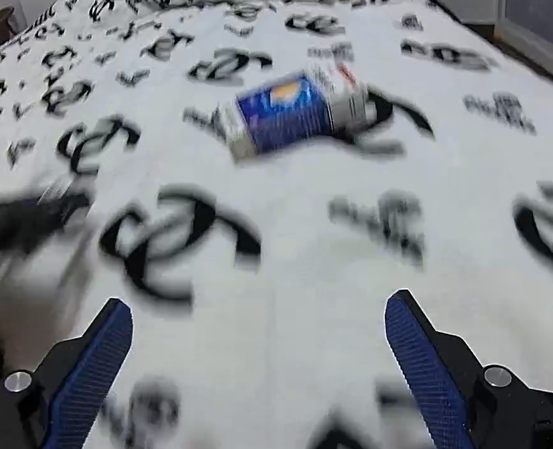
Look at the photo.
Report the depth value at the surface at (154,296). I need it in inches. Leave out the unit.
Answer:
8.4
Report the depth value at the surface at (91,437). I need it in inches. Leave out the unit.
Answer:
6.1
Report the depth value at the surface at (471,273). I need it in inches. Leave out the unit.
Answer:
7.6
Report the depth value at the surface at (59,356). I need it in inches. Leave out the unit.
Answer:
3.1
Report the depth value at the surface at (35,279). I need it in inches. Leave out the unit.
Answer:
9.6
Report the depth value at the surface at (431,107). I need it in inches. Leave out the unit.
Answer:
12.3
